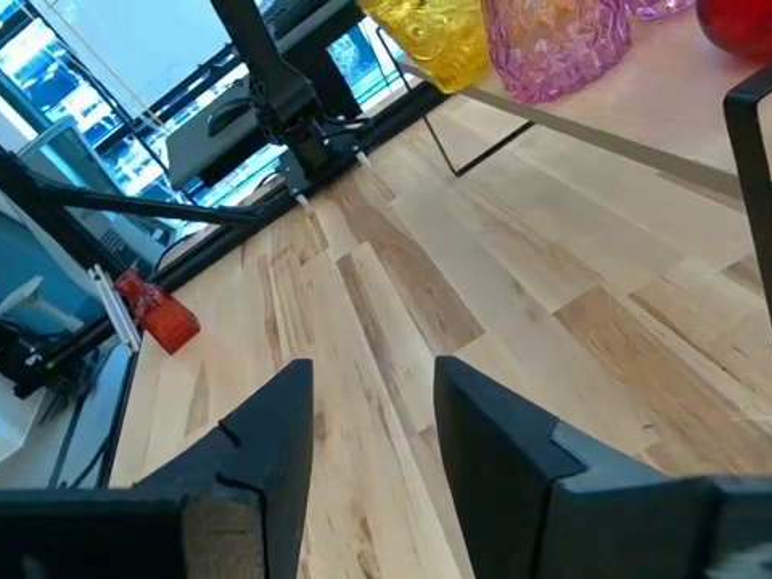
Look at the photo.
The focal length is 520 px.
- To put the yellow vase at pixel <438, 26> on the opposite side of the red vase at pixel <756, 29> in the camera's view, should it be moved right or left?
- right
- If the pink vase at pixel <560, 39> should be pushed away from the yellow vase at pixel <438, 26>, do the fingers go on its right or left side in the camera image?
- left
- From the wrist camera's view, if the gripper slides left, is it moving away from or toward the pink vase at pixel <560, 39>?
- away from
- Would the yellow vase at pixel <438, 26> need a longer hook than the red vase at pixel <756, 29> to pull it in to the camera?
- yes
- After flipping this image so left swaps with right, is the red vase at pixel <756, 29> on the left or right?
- left
